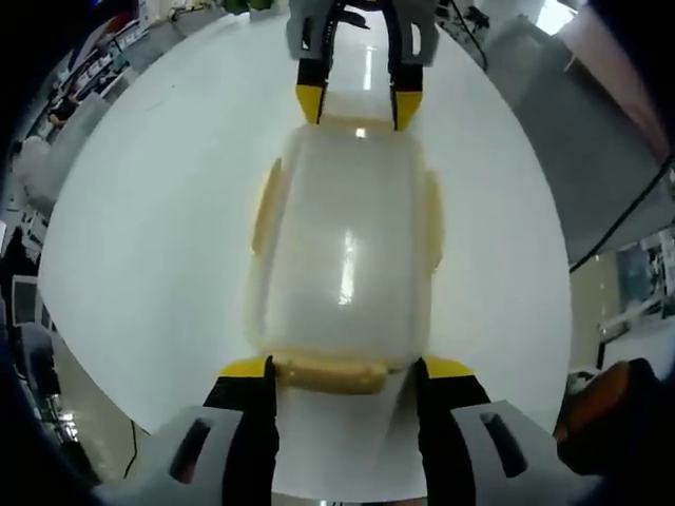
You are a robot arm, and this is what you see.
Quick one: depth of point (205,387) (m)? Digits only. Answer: 0.114
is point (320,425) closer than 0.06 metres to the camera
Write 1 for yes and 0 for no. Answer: 0
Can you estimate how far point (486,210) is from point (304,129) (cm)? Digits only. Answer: 17.1
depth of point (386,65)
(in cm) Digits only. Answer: 22.2
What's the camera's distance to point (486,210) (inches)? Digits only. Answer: 6.0
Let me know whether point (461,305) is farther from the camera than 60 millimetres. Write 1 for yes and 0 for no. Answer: 1
